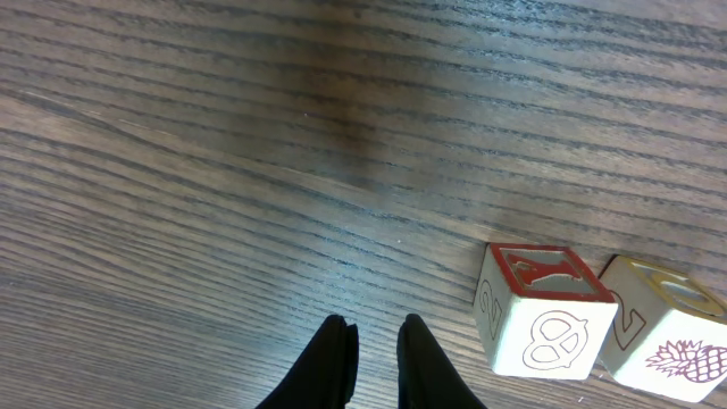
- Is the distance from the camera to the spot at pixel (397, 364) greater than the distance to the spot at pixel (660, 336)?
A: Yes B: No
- B
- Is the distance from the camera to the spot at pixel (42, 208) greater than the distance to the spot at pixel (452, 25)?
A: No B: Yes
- B
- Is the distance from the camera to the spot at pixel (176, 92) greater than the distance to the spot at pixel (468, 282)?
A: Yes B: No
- B
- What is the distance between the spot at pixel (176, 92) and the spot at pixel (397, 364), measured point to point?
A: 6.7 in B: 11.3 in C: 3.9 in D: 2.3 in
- C
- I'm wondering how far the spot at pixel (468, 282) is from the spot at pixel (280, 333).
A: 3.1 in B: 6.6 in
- A
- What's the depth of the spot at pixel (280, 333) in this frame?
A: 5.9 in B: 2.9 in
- A
